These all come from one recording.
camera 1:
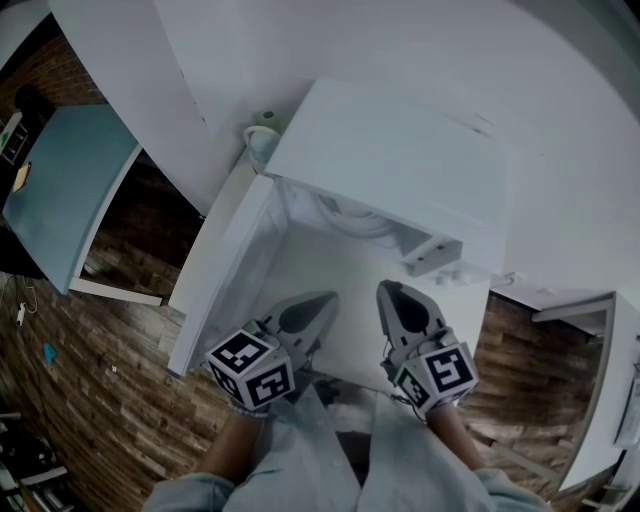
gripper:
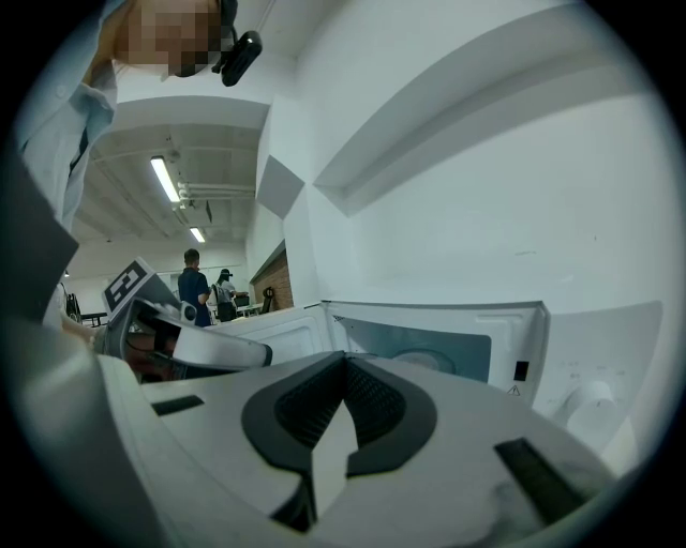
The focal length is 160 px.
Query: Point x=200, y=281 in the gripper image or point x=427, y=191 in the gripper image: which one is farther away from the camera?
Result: point x=200, y=281 in the gripper image
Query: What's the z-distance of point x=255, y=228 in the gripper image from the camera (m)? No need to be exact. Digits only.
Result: 2.38
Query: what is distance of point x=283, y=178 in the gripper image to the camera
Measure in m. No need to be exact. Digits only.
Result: 0.62
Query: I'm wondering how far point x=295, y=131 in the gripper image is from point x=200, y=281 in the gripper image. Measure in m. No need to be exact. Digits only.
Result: 1.51
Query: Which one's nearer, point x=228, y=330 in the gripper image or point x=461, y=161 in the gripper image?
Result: point x=228, y=330 in the gripper image
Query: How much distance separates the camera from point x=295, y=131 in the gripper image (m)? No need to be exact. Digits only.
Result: 0.60
